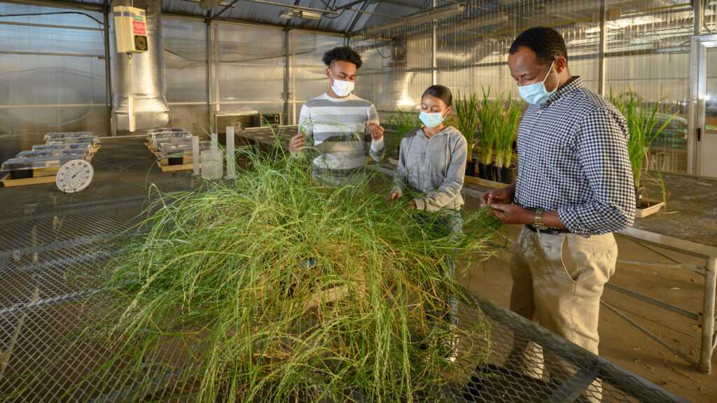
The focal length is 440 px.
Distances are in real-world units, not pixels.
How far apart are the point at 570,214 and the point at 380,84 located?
8794 millimetres

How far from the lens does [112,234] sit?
4.52 ft

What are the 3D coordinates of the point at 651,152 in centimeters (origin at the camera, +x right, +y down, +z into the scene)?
(350, -58, 527)

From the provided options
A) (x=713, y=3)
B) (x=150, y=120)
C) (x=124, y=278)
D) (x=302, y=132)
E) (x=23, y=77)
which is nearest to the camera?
(x=124, y=278)

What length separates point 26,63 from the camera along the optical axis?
805 cm

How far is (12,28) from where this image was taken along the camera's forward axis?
788 centimetres

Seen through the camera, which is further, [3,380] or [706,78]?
[706,78]

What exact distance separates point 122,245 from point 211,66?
942 centimetres

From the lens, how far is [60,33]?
8281 millimetres

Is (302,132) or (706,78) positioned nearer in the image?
(302,132)

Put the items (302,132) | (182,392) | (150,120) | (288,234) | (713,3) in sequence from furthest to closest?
(150,120), (713,3), (302,132), (288,234), (182,392)

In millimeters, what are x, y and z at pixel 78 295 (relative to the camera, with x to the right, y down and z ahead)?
(-627, 211, 989)

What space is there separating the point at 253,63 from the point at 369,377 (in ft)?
34.7

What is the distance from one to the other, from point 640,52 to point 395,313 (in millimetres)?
5714

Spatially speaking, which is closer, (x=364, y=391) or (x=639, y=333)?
(x=364, y=391)

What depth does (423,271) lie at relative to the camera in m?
0.94

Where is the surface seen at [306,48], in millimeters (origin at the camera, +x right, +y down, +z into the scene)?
(-1303, -3820, 11016)

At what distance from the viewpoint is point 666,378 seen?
2.16m

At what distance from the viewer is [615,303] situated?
2957 millimetres

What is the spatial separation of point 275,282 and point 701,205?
7.22ft

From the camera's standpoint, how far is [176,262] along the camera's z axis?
0.97 meters

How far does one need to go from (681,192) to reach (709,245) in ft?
3.14

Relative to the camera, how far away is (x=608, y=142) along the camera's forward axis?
109cm
